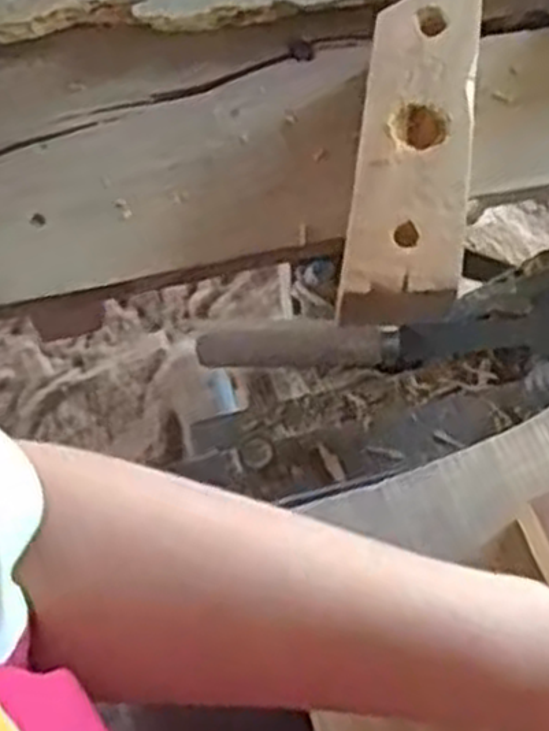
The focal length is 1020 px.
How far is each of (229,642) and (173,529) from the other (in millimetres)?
40

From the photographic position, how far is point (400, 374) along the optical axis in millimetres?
696

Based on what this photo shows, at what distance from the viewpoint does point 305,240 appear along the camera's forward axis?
577 mm

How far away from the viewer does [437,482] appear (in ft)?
1.80

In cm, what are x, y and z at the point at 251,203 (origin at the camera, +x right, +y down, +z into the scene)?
(-1.4, -9.4, 58.9)

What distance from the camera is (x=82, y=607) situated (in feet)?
1.12

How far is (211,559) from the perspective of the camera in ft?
1.14

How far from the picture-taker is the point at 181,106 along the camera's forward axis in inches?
24.31

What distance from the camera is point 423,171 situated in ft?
1.76

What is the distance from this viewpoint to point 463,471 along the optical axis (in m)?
0.55

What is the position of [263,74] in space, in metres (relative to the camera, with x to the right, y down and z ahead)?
(-0.008, -0.181, 0.623)

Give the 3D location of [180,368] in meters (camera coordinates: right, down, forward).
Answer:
(-0.118, 0.000, 1.347)

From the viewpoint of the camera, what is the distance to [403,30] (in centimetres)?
56.9

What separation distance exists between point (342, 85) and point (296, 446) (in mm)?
225
